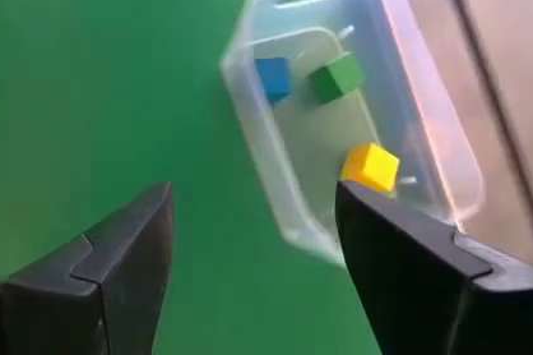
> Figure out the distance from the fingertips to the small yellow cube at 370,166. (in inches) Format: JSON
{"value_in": 9.6}
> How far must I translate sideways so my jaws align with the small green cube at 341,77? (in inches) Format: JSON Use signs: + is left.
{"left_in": -3.4}
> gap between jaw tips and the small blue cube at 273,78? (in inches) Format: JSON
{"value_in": 8.6}
